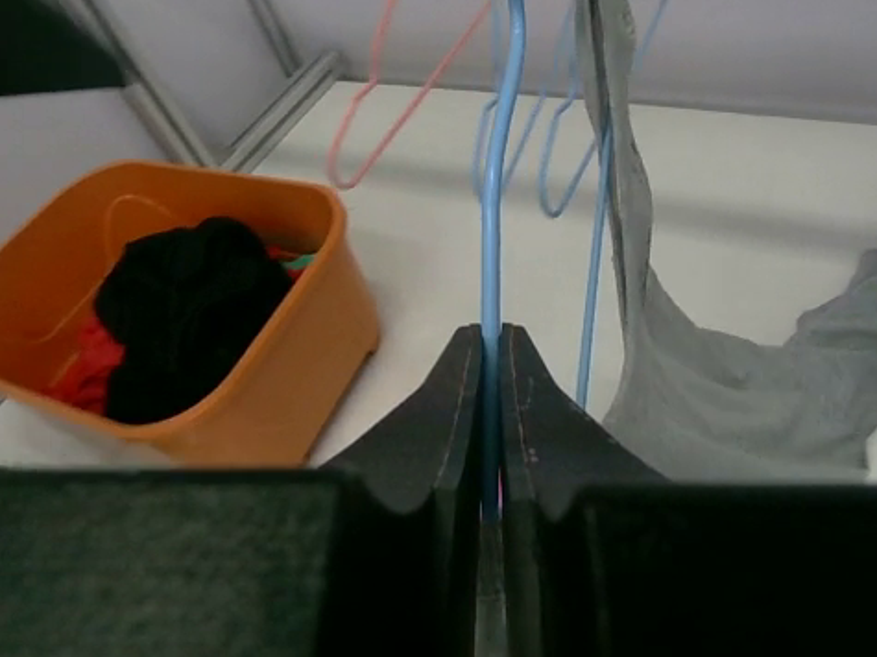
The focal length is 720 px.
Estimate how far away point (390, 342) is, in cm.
75.0
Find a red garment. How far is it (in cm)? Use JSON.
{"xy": [82, 386], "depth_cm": 69.3}
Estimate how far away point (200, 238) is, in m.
0.66
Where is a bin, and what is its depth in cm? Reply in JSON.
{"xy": [4, 331], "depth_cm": 74.0}
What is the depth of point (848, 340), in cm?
61.9
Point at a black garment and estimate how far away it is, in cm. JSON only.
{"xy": [189, 294], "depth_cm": 63.1}
